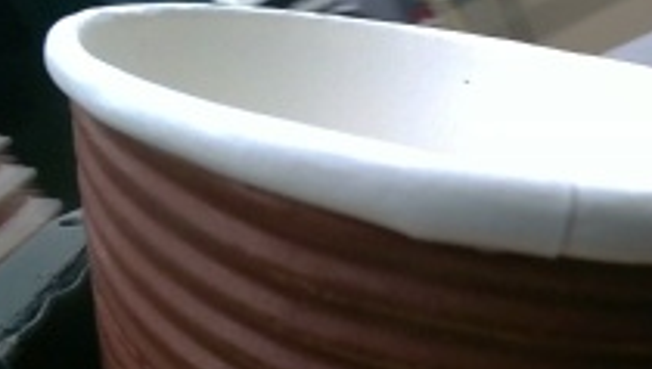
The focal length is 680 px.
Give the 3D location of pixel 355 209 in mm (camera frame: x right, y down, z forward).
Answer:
(2, 2, 45)

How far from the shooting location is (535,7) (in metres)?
1.46

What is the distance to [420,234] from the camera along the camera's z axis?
0.146 ft

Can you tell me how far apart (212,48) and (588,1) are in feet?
4.92

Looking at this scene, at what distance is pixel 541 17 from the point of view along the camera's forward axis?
1.47 meters

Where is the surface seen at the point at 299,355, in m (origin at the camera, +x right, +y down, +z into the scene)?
(-0.002, 0.013, 0.052)

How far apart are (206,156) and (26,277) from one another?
4.1cm

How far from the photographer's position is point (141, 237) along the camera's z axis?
0.06m

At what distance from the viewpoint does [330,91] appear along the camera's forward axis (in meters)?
0.14

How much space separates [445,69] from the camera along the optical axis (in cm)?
14.1

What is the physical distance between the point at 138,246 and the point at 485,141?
0.318ft

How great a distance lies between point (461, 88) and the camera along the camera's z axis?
0.462ft

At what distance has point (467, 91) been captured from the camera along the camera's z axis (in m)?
0.14

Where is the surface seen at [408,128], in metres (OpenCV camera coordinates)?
(0.018, -0.012, 0.143)

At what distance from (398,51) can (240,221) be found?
3.84 inches

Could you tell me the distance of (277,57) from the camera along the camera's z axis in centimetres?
12.7
